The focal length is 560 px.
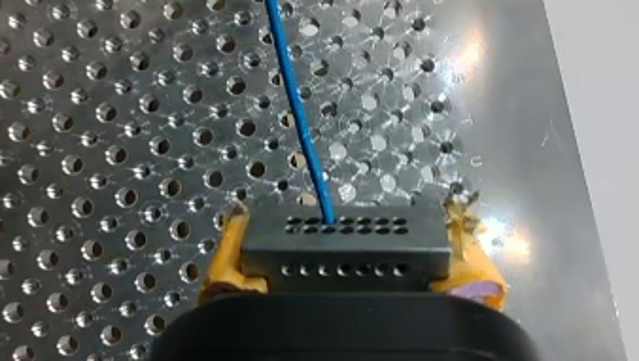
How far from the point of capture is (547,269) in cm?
26.7

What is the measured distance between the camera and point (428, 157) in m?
0.271

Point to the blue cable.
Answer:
[293, 91]

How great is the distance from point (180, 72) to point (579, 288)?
8.50 inches

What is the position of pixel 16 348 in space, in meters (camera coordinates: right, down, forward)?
(-0.138, 0.077, 0.262)

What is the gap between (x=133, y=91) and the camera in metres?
0.270

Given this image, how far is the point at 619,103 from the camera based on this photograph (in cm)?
27.9

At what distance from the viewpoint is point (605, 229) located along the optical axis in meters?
0.275

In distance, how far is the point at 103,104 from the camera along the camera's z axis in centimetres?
26.9

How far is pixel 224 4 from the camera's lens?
10.78 inches

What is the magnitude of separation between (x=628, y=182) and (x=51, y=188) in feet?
0.910

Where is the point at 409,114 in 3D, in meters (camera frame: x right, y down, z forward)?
(0.043, -0.032, 0.272)

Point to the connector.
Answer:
(341, 256)

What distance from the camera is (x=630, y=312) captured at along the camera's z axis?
0.275 meters

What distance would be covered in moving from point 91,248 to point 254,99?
0.336ft

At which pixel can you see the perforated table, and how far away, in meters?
(87,108), 0.269 meters

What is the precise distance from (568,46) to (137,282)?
0.237 metres
